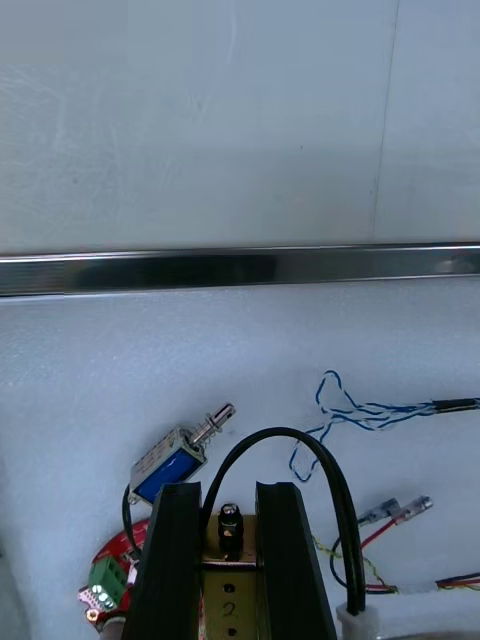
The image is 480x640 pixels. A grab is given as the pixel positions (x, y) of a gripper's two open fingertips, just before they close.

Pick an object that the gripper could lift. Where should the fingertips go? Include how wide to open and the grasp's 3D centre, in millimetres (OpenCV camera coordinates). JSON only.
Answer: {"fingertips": [[244, 403], [271, 452]], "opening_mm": 29, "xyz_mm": [12, 50, 165]}

